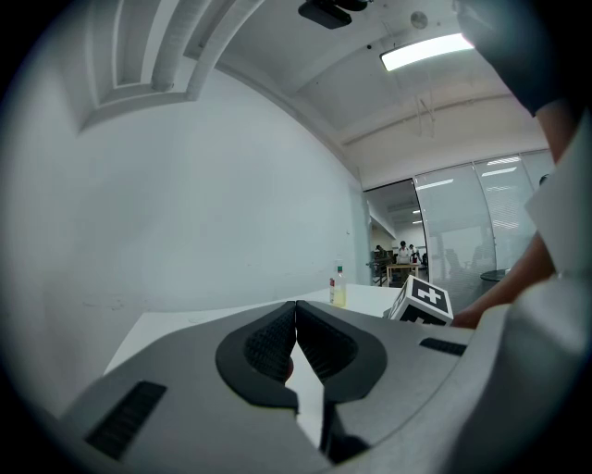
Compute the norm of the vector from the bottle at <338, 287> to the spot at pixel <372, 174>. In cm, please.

about 247.2 centimeters

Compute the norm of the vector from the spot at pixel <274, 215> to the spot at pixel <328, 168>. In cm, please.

about 100.6 centimeters

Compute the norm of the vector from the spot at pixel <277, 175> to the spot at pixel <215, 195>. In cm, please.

about 44.9 centimeters

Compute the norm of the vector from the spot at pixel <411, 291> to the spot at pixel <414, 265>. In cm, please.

about 386.7 centimeters

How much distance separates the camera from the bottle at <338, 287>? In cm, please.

about 51.8 centimeters

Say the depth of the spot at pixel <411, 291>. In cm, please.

about 13.1 centimeters

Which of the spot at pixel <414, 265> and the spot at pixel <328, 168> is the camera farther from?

the spot at pixel <414, 265>

